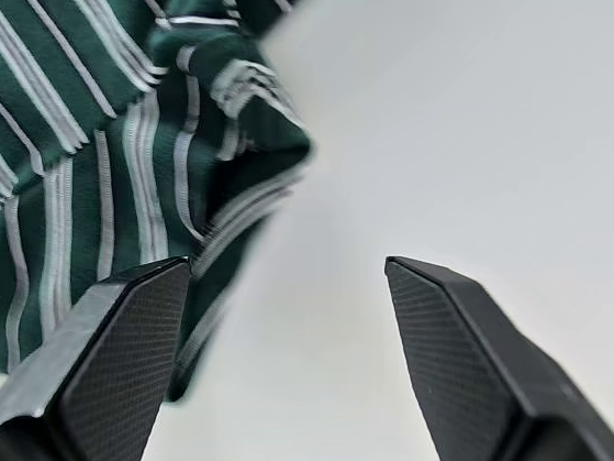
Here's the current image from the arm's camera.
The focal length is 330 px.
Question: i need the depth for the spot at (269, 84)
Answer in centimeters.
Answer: 11.5 centimeters

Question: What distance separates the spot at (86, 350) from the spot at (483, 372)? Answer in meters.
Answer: 0.066 meters

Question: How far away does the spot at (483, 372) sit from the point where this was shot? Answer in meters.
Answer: 0.056 meters

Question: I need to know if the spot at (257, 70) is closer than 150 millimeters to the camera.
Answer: Yes

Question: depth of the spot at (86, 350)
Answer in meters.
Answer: 0.053 meters

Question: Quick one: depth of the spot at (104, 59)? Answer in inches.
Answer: 4.8 inches

